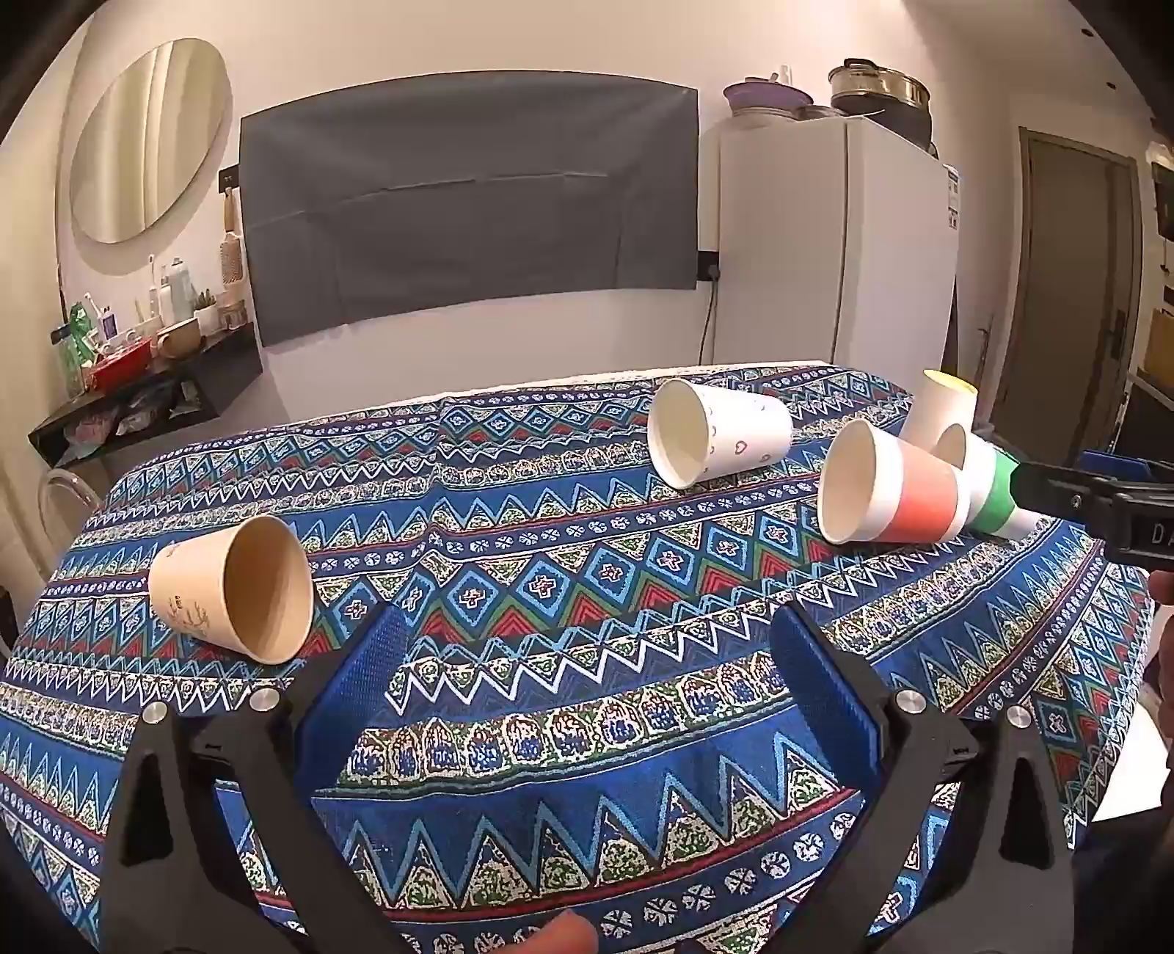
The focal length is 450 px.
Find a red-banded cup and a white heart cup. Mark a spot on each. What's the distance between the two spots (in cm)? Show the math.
Red-banded cup: at (894, 496), depth ~ 20.7 cm
White heart cup: at (719, 441), depth ~ 27.2 cm
Difference in the image plane ~ 9.4 cm
Depth difference = 27.2 - 20.7 = 6.5 cm
Straight-line distance = sqrt(difference in the image plane**2 + depth difference**2) = sqrt(9.4**2 + 6.5**2) = 11.4 cm
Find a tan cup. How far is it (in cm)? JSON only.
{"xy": [234, 588], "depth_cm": 19.2}
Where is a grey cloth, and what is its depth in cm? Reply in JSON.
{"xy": [470, 197], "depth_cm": 87.6}
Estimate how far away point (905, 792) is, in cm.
4.0
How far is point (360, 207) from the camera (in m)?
0.802
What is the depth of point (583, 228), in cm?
99.7
